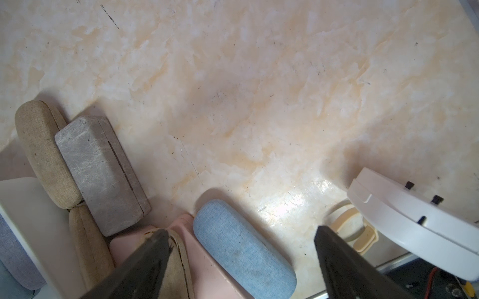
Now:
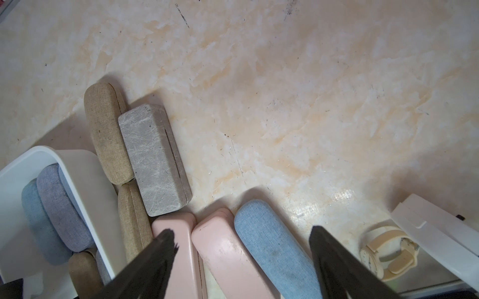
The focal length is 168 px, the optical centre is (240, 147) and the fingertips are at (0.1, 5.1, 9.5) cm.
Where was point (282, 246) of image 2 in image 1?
[243, 244]
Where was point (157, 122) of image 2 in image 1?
[96, 134]
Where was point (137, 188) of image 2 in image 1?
[87, 209]
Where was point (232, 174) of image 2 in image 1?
[188, 177]
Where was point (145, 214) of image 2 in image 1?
[100, 235]
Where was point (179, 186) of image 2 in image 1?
[131, 199]
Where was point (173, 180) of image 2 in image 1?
[122, 194]
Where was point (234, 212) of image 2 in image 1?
[194, 217]
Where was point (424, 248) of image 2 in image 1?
[371, 222]
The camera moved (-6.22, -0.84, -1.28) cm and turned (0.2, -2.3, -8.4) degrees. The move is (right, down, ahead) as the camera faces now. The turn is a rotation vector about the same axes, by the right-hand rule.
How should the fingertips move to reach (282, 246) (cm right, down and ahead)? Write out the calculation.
Match in image 1: (243, 244)
Lens distortion: small
Corrected for the turn = (243, 244) rotated by (-0.2, 2.3, 8.4) degrees = (235, 245)
Disparity in x = 235 - 282 = -47 px
Pixels from centre = 235 - 240 = -5 px
Depth = (focal length * move right - pixels from centre * move ahead) / disparity = (168 * (-6.22) - (-5) * (-1.28)) / (-47) = (-1044.96 - 6.4) / (-47) = -1051.36 / (-47) = 22.4 cm
Right of the camera: about 5.6 cm
Down from the camera: about 12.4 cm
From the fingertips = (right, down, depth) - fingertips = (5.6, 12.4, 22.4) - (0.1, 5.1, 9.5) = (5.5, 7.3, 12.9) cm
Would closing now pinch that exact spot? no
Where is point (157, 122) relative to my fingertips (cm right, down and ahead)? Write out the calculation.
Match in image 1: (96, 134)
Lens distortion: small
Corrected for the turn = (96, 134) rotated by (-0.2, 2.3, 8.4) degrees = (111, 115)
Disparity in x = 111 - 157 = -46 px
Pixels from centre = 111 - 240 = -129 px
Depth = (focal length * move right - pixels from centre * move ahead) / disparity = (168 * (-6.22) - (-129) * (-1.28)) / (-46) = (-1044.96 - 165.12) / (-46) = -1210.08 / (-46) = 26.3 cm
Right of the camera: about -13.1 cm
Down from the camera: about -3.6 cm
From the fingertips = (right, down, depth) - fingertips = (-13.1, -3.6, 26.3) - (0.1, 5.1, 9.5) = (-13.2, -8.7, 16.8) cm
Would closing now pinch that exact spot? no
